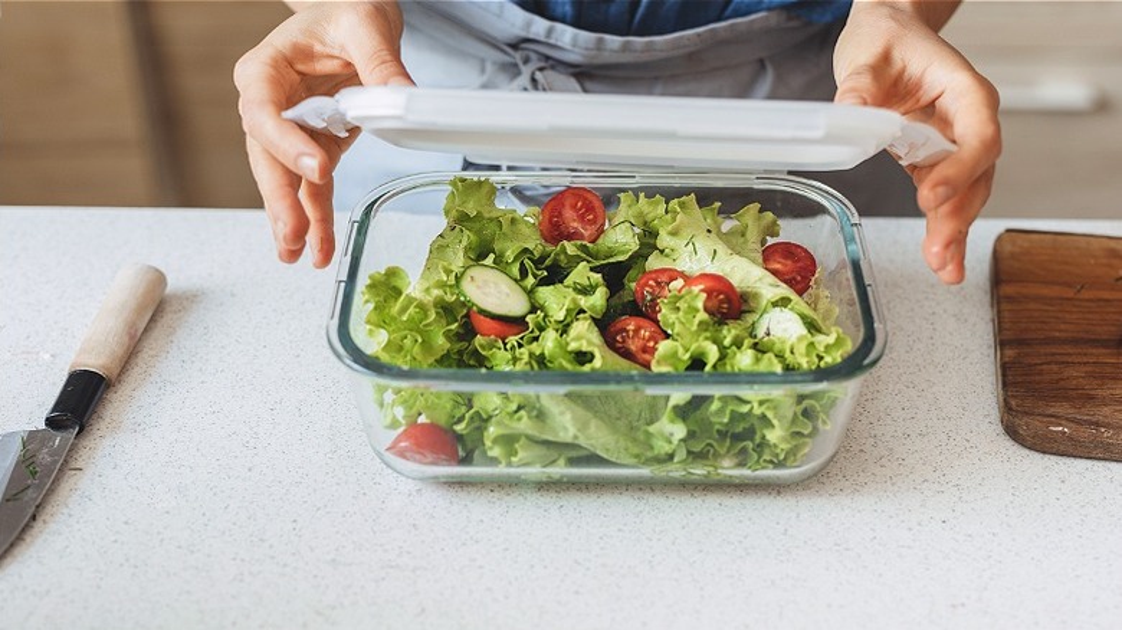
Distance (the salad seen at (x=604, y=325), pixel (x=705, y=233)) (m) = 0.07
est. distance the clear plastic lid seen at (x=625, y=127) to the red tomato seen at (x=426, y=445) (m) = 0.15
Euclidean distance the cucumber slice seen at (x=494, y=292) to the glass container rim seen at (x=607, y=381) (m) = 0.08
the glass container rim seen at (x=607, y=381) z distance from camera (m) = 0.66
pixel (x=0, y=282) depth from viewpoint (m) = 0.86
